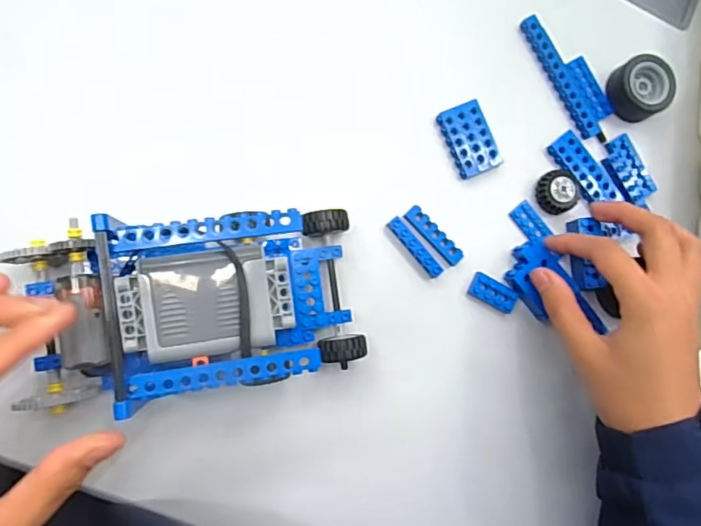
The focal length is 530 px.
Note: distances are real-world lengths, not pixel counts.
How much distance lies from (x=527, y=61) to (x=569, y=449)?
0.274 metres

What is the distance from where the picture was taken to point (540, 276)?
334 millimetres

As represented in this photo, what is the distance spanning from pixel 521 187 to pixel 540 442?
17.5 cm

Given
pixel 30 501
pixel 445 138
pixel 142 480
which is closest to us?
pixel 30 501

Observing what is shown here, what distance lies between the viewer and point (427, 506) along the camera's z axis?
33.5cm

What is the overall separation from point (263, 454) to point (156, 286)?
5.16 inches

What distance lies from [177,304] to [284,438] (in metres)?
0.119

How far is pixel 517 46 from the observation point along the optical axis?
372mm

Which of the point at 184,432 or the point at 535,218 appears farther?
the point at 535,218

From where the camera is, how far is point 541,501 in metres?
0.353

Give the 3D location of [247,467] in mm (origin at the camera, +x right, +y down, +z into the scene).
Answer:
(-63, 126, 333)

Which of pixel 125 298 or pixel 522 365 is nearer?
pixel 125 298

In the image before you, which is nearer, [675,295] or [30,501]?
[30,501]

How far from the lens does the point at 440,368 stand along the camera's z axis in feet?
1.147

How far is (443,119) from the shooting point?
1.160 feet

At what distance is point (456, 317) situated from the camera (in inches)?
13.87

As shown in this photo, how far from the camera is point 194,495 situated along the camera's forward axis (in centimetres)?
32.4

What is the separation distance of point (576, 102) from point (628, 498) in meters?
0.257

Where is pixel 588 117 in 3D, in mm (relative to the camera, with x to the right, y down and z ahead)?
(169, -103, 367)

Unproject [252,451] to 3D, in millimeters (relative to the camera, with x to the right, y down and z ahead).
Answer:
(-60, 117, 334)

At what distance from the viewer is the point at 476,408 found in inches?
13.81

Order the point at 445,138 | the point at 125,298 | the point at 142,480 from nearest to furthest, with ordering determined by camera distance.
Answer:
the point at 125,298 < the point at 142,480 < the point at 445,138

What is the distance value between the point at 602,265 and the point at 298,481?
0.748 feet
